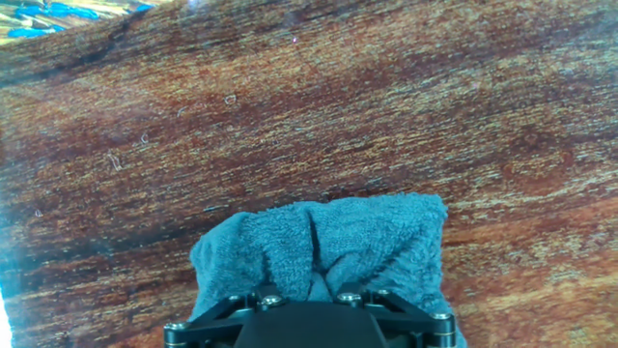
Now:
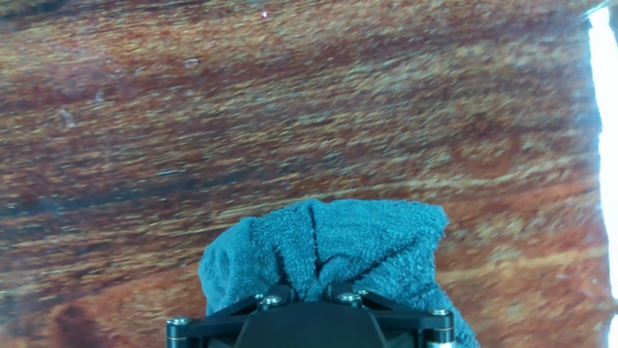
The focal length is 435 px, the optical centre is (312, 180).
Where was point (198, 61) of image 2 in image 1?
[237, 97]
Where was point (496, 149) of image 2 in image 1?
[549, 162]
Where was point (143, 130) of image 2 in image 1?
[187, 168]
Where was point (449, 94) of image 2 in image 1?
[494, 108]
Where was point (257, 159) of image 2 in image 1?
[298, 189]
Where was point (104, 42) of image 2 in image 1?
[146, 85]
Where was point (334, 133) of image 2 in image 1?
[376, 157]
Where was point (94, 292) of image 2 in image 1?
[145, 330]
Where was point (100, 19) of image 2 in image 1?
[142, 64]
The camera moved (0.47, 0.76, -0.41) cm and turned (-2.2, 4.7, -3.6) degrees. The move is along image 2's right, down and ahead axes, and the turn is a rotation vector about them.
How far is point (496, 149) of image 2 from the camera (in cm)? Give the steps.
Same point in image 1: (549, 162)
Lens distortion: small
With the camera's turn undone = (549, 162) rotated by (2.2, -4.7, 3.6) degrees = (506, 160)
Parallax in y = 160 - 149 = 11 px
Pixels from centre = 160 - 180 = -20 px
Depth = (focal length × move down - pixels from centre × move ahead) / parallax = (435 × 0.76 - (-20) × (-0.41)) / 11 = (330.6 - 8.2) / 11 = 322.4 / 11 = 29.3 cm
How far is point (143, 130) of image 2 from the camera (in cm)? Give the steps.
Same point in image 1: (187, 168)
Lens distortion: small
With the camera's turn undone = (187, 168) rotated by (2.2, -4.7, 3.6) degrees = (149, 141)
Parallax in y = 141 - 130 = 11 px
Pixels from centre = 141 - 180 = -39 px
Depth = (focal length × move down - pixels from centre × move ahead) / parallax = (435 × 0.76 - (-39) × (-0.41)) / 11 = (330.6 - 15.99) / 11 = 314.61 / 11 = 28.6 cm
